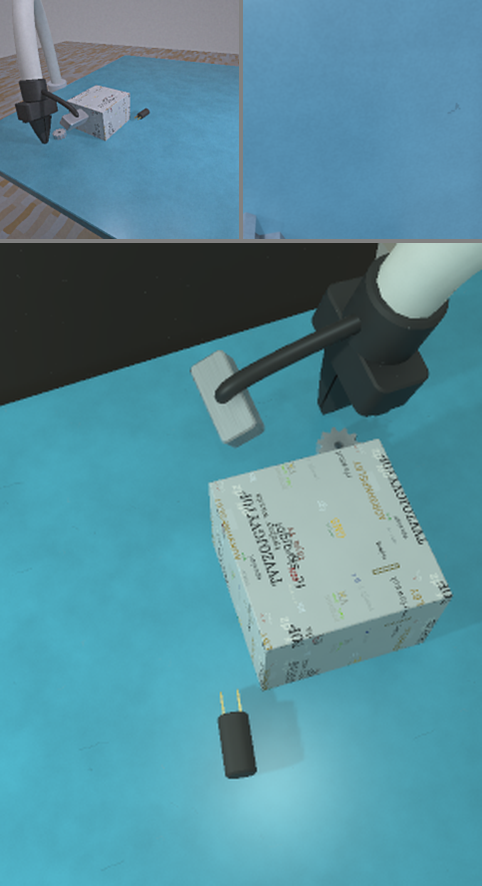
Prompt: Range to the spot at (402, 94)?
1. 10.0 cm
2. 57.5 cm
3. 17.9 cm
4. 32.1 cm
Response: 1

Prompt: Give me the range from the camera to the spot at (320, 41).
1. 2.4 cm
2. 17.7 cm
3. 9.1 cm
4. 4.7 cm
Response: 3

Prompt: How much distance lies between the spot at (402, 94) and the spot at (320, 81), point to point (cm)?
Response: 2.0 cm

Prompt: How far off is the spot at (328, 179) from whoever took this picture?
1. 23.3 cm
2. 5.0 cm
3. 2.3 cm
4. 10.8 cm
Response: 4

